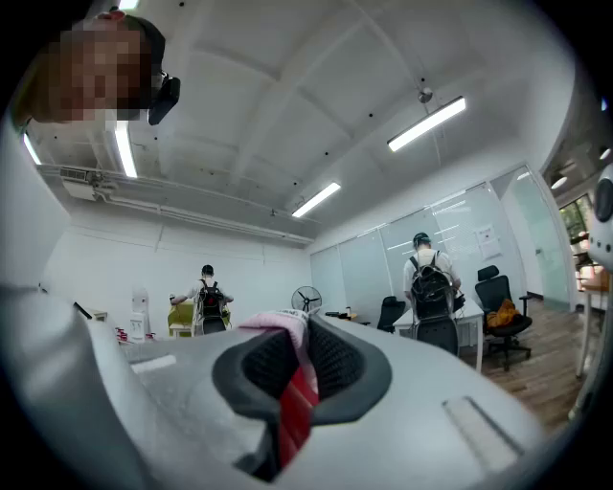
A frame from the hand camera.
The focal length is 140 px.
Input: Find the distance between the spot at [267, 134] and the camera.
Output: 220.9 centimetres.
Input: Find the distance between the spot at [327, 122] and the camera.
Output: 206.4 centimetres.
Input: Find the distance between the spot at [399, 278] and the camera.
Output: 240.4 centimetres.
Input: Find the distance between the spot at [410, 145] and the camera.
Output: 238.7 centimetres.
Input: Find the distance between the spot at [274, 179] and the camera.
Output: 331.8 centimetres.
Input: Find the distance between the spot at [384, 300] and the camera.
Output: 244.1 centimetres.
